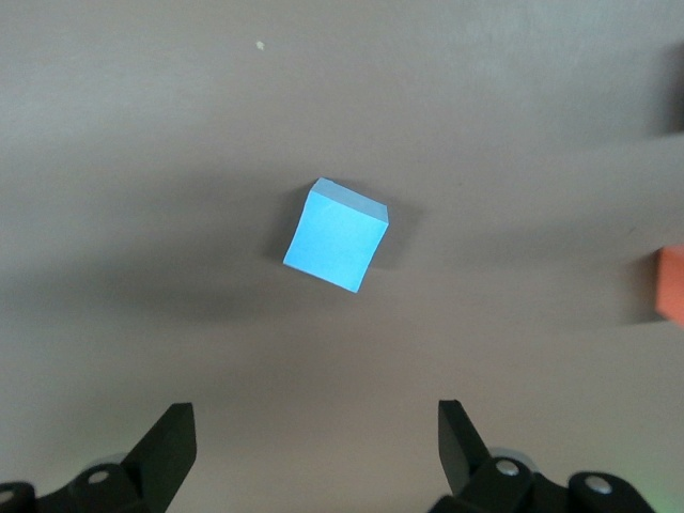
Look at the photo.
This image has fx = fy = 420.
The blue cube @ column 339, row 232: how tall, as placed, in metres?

It's 0.08 m tall.

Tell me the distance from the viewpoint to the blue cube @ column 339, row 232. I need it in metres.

Looks like 0.28 m.

